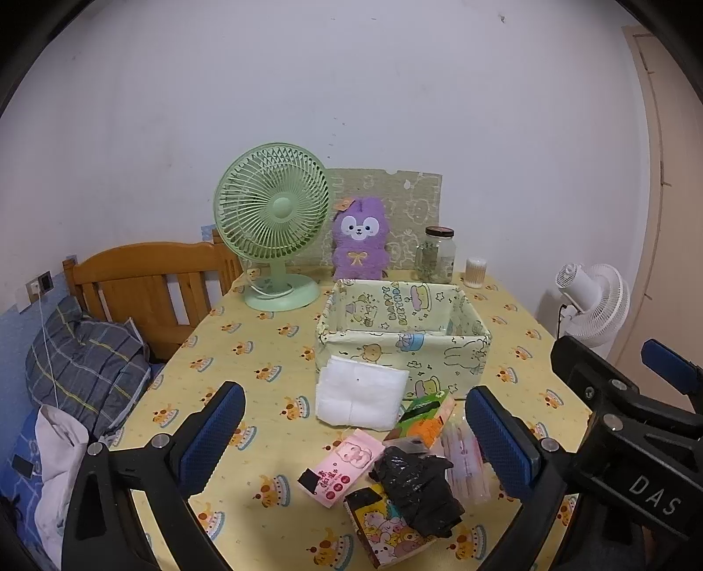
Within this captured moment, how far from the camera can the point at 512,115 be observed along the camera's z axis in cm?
54.9

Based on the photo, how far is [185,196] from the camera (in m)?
0.645

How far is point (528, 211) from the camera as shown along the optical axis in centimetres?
68.3

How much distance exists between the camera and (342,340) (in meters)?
0.279

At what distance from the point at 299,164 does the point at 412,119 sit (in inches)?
15.25

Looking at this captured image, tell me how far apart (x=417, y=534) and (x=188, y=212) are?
883 millimetres

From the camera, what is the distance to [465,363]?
0.946 ft

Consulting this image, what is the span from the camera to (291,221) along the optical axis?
0.440 m

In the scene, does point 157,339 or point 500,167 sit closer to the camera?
point 500,167

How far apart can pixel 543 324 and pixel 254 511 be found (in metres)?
1.074

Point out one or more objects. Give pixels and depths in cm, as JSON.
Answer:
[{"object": "pink tissue pack", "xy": [349, 468], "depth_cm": 23.0}, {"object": "crumpled black bag", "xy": [419, 491], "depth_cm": 16.8}, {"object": "green fan", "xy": [273, 219], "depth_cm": 41.8}, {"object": "cartoon tissue pack", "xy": [387, 533], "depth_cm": 15.5}, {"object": "printed fabric bin", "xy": [439, 346], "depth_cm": 27.9}]

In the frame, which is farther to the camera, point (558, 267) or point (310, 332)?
point (558, 267)

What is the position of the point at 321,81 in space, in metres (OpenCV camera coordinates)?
(-0.086, -0.592, 0.525)

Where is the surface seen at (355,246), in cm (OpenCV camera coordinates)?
(0.3, -14.4, 63.2)

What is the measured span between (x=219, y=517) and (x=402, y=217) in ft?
2.416

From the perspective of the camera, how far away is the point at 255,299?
0.557m

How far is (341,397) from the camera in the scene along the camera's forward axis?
0.271m

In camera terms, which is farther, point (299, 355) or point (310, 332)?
point (310, 332)
